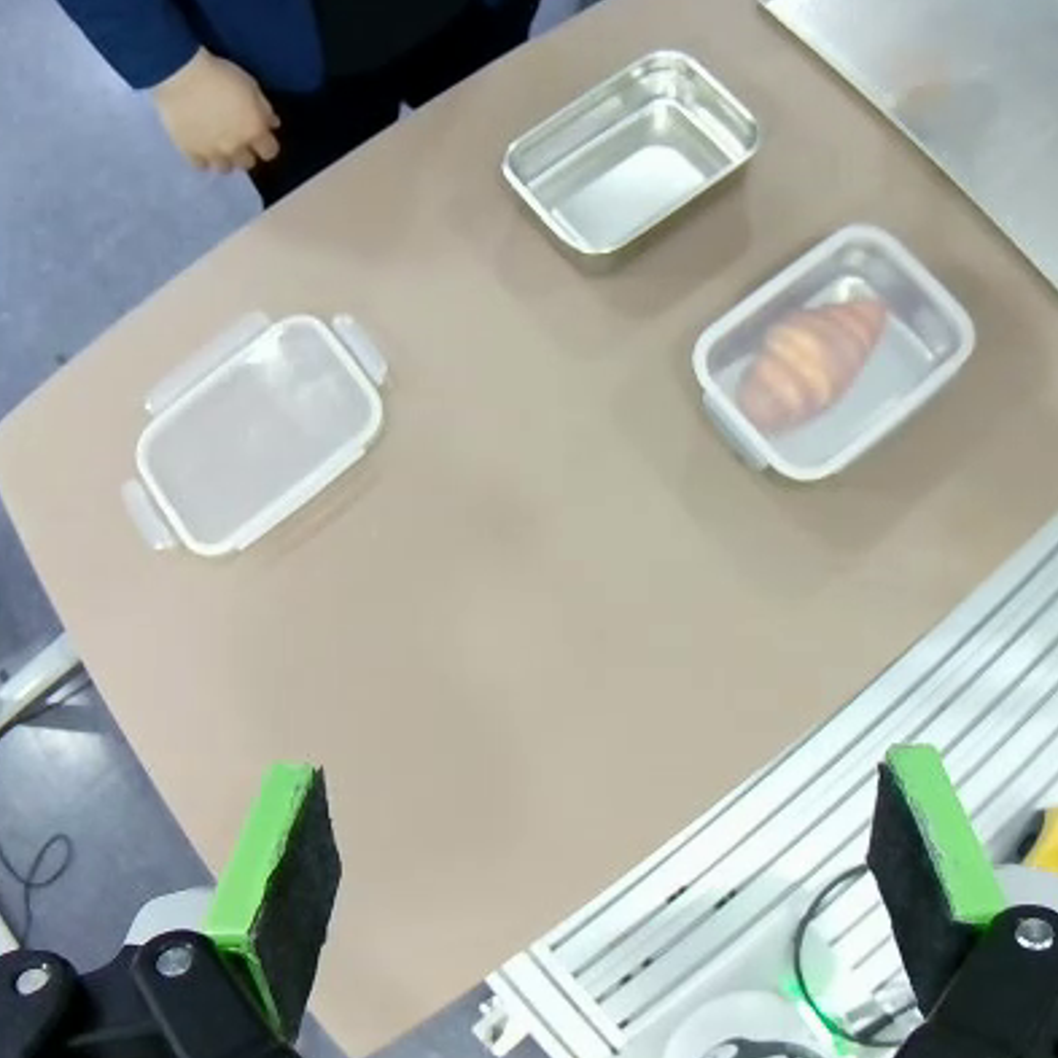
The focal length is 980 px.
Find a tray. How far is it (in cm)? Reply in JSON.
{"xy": [997, 65], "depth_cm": 79.9}
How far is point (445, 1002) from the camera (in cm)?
62.4
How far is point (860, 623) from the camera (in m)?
0.683
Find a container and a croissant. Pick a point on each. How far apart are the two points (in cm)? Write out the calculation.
Container: at (924, 340), depth ≈ 71.7 cm
Croissant: at (811, 359), depth ≈ 71.9 cm
Offset across the image ≈ 9.2 cm
Depth offset = 71.9 − 71.7 = 0.2 cm
Total distance = √(offset across the image² + depth offset²) = √(9.2² + 0.2²) = 9.2 cm
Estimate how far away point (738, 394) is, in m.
0.721
